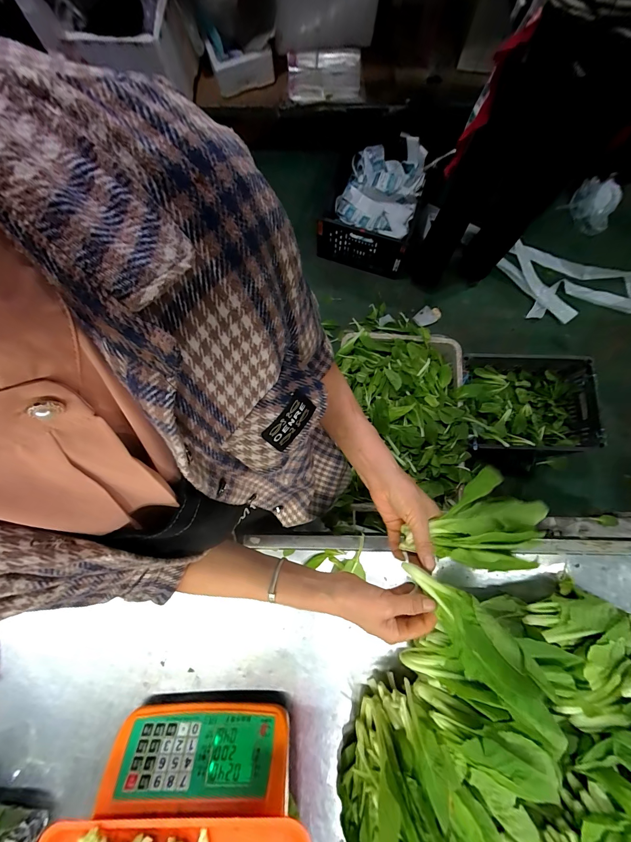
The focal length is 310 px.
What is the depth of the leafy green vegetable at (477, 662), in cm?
31.7
